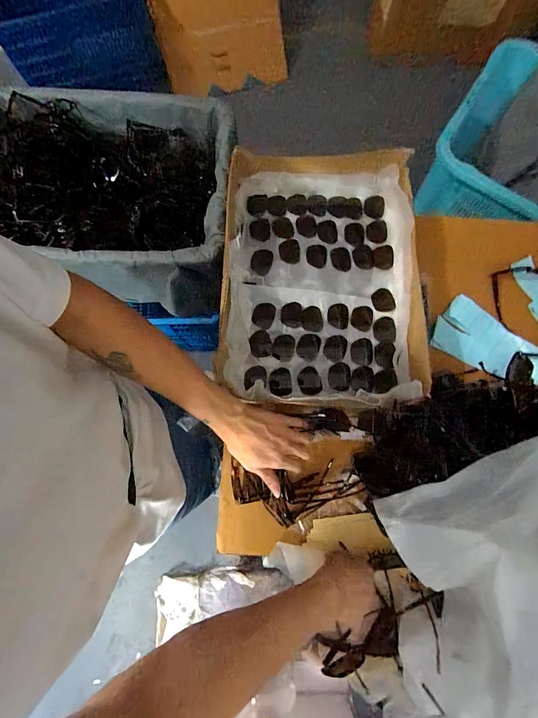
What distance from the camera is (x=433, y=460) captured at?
0.536 m

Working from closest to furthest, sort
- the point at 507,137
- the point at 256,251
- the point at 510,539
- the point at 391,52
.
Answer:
1. the point at 510,539
2. the point at 256,251
3. the point at 391,52
4. the point at 507,137

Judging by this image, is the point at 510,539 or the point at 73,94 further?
the point at 73,94

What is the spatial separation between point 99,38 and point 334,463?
75.81 inches

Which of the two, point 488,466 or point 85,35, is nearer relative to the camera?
point 488,466

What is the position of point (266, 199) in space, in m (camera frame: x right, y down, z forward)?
(-0.004, -0.315, 0.636)

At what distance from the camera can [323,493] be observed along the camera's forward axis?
0.529 m

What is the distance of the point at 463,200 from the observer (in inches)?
32.67

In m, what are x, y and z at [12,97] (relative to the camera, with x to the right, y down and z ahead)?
(-0.634, -0.645, 0.795)

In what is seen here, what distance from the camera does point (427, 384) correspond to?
0.487 m

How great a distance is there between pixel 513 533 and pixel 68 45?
2122mm

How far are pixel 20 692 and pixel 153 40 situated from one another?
1962 mm

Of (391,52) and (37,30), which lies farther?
(37,30)

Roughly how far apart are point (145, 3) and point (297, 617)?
6.571ft

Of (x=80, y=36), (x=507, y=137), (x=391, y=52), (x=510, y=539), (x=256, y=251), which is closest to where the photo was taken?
(x=510, y=539)

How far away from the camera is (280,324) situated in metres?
0.592

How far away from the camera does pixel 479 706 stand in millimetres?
388

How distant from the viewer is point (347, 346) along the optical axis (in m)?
0.587

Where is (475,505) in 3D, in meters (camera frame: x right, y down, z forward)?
(0.245, 0.174, 0.382)

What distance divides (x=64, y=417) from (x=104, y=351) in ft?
0.344

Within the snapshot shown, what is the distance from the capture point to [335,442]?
574mm

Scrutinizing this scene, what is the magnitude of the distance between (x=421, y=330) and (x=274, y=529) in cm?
43.3

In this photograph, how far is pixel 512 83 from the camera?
2.876 feet
